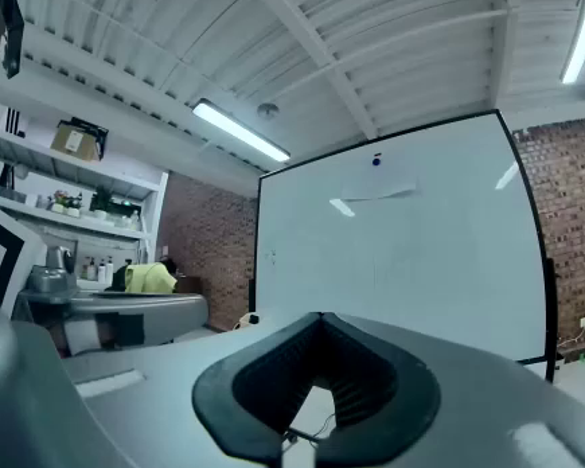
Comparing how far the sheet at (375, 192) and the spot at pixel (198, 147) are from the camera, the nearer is the sheet at (375, 192).
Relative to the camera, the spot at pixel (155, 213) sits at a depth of 5.4 ft.
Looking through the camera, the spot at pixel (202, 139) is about 8.5 ft away.
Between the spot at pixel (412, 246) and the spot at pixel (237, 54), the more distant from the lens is the spot at pixel (237, 54).
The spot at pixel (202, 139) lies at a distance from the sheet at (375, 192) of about 8.9 ft.
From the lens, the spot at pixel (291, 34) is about 3.8 ft away.
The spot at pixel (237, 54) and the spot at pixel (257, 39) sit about 0.8 ft from each other.
